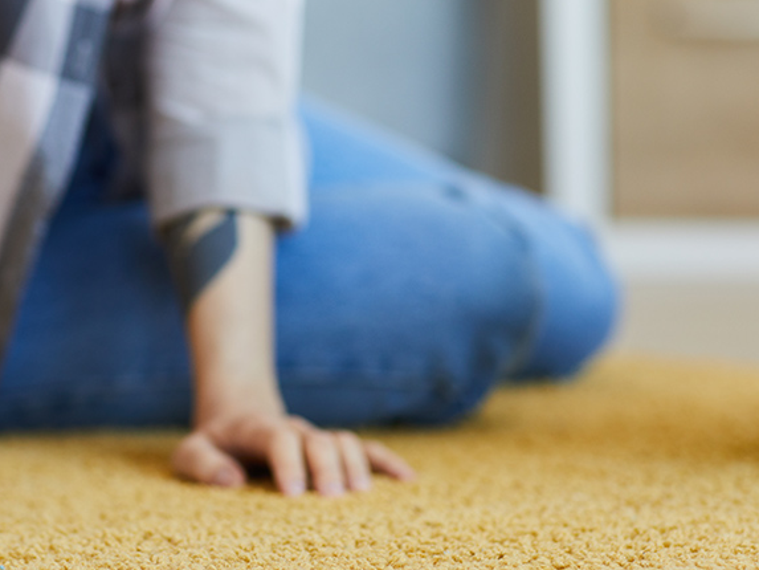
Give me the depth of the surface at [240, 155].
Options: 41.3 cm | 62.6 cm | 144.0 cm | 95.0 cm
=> 144.0 cm
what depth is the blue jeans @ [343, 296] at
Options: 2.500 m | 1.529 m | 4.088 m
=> 1.529 m
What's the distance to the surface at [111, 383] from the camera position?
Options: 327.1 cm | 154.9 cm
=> 154.9 cm
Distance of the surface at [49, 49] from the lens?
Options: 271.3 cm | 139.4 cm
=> 139.4 cm
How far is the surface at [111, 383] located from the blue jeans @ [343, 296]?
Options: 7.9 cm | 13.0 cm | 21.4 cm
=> 21.4 cm
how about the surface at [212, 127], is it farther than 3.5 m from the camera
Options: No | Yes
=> No
